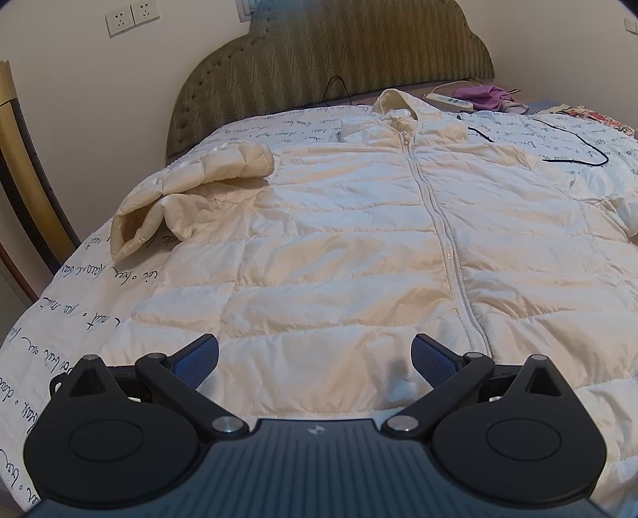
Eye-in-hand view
- Please give distance of the cream quilted puffer jacket at (x=359, y=247) from point (x=316, y=159). [metres] Number only. Not visible? Then just say 'None'.
= 0.213
- which one closer to camera, point (x=423, y=295) or the zipper? Not visible? Then just say 'None'.
= point (x=423, y=295)
- 0.5 meters — is the padded headboard at (x=319, y=60) closer than that to the camera? Not visible? Then just say 'None'.
= nope
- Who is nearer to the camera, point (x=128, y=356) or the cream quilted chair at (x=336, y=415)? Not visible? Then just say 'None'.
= None
